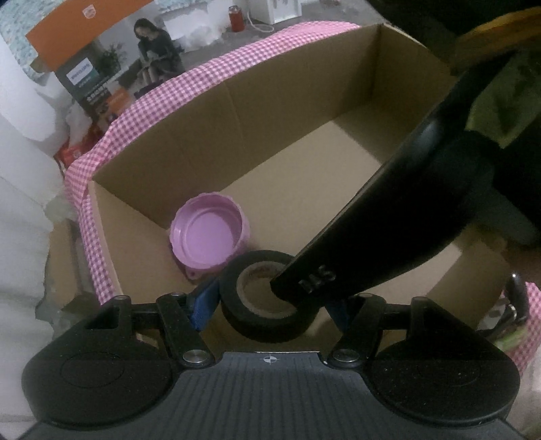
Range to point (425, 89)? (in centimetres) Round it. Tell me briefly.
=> The camera is 19 cm from point (425, 89).
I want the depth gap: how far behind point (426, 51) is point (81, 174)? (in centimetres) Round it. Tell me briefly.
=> 12 cm more distance.
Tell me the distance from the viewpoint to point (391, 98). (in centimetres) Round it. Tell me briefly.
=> It's roughly 24 cm from the lens.
